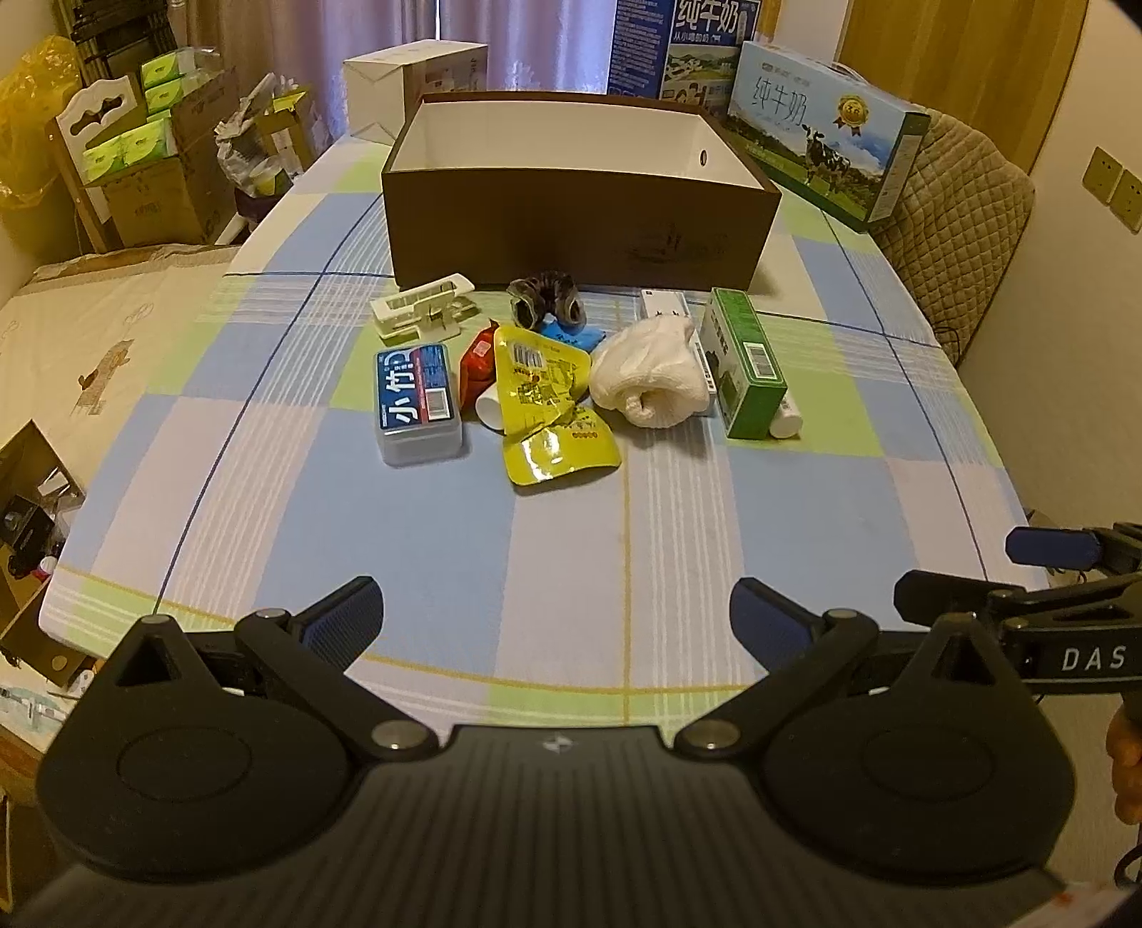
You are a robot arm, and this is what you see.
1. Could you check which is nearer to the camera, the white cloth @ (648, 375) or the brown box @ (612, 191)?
white cloth
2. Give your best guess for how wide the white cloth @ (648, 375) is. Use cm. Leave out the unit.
7.4
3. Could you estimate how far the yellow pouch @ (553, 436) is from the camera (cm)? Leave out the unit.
34.3
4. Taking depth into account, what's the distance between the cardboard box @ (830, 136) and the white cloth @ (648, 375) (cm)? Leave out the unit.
56.1
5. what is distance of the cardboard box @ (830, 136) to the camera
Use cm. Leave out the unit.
57.3
